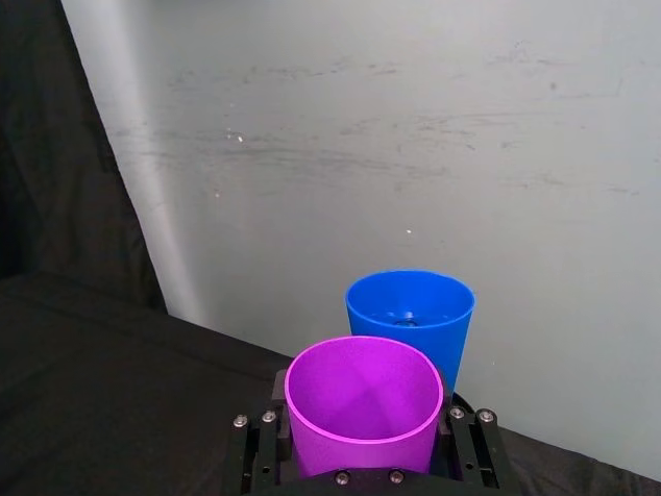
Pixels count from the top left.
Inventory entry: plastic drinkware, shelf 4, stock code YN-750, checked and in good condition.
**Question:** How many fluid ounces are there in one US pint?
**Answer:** There are 16 US fluid ounces in one US pint.

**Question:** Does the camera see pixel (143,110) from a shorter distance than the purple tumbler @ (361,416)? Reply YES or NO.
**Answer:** NO.

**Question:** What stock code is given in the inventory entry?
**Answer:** YN-750

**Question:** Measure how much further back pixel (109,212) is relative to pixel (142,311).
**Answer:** 269mm, approximately.

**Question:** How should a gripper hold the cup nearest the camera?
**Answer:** Grip it gently but firmly around its sides and keep it upright so that it doesn't get squashed or slip.

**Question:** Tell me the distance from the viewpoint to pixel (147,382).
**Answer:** The camera is 422mm from pixel (147,382).

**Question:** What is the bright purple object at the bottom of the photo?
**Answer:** It is an open-topped cup.

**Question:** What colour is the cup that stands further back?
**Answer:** Blue

